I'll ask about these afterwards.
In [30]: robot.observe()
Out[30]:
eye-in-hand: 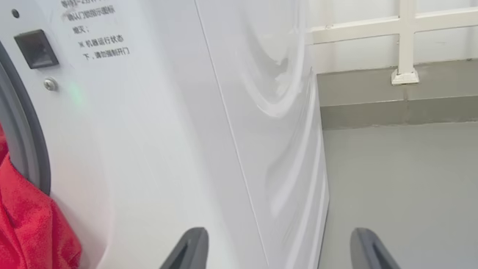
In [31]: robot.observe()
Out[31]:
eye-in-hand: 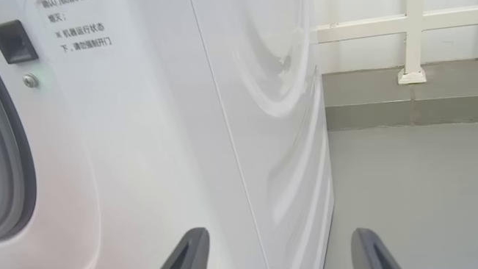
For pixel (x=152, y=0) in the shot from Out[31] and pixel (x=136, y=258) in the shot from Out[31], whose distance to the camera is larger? Probably pixel (x=136, y=258) in the shot from Out[31].
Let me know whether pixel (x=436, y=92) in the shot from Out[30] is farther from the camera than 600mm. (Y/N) Y
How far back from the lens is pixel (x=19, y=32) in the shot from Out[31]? Close to 209mm.
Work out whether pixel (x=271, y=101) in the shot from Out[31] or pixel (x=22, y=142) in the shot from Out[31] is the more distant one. pixel (x=271, y=101) in the shot from Out[31]
